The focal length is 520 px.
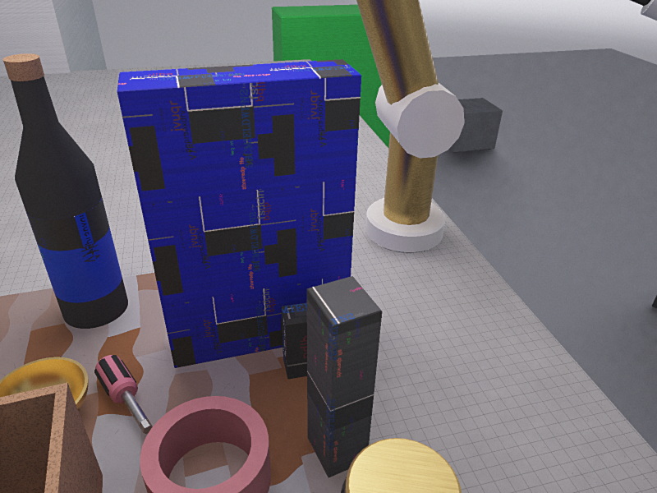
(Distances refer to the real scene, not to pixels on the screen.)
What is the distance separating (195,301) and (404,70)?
0.366 metres

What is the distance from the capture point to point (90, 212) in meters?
0.555

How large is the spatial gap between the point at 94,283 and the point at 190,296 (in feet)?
0.470

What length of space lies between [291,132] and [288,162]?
0.028 metres

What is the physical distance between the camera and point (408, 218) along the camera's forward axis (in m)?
0.755

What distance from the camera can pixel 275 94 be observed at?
1.432 feet

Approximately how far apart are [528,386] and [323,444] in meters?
0.242

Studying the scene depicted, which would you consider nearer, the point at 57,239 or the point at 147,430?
the point at 147,430

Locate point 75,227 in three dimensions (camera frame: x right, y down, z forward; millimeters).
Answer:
(-265, -20, 548)

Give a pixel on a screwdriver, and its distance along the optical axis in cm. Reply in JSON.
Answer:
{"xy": [121, 387], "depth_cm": 51.5}

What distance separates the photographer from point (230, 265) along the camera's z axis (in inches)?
20.37

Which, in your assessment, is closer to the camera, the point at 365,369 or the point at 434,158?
the point at 365,369

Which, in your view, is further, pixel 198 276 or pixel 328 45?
pixel 328 45

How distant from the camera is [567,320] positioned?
1.960 meters

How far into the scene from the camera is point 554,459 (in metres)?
0.487

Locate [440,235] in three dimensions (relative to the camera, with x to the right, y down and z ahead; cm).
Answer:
(16.5, -1.6, 77.3)

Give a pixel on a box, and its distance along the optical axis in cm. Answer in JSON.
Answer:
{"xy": [242, 194], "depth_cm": 47.8}

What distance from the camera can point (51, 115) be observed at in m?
0.508

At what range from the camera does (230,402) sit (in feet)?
1.558
